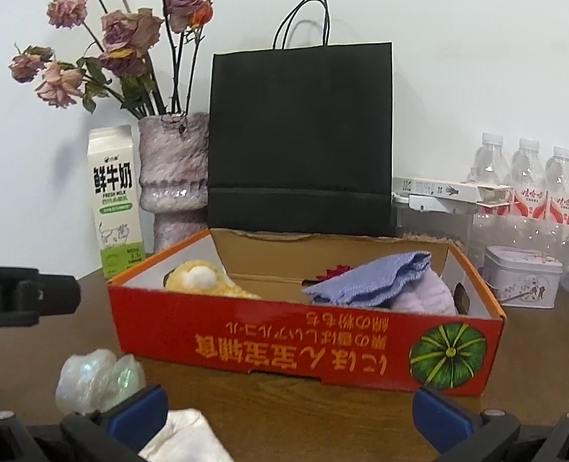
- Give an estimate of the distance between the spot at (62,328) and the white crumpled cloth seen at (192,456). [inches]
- The distance is about 11.0 inches.
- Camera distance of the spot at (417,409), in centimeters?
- The depth is 11.4 centimeters.
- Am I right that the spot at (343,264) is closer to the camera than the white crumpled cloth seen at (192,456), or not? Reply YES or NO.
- NO
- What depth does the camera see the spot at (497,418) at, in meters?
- Maybe 0.074 meters.
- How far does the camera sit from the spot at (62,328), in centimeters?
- Estimated at 37.5 centimeters.
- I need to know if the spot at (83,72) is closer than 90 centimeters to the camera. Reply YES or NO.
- YES
